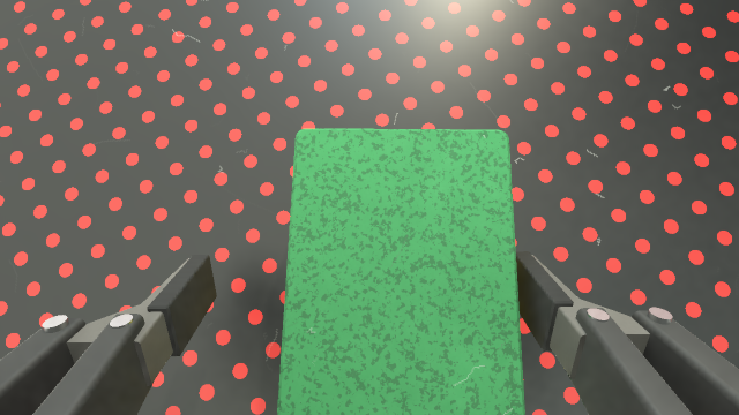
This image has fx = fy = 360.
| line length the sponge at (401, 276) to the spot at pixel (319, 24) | 0.122 meters. |
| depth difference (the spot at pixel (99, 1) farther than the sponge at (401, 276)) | 0.067 meters. |
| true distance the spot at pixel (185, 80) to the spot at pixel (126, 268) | 0.083 meters. |
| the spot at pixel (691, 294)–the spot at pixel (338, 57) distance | 0.168 meters. |
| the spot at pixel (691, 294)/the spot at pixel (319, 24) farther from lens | The spot at pixel (319, 24). |
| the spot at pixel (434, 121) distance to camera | 0.153 meters. |
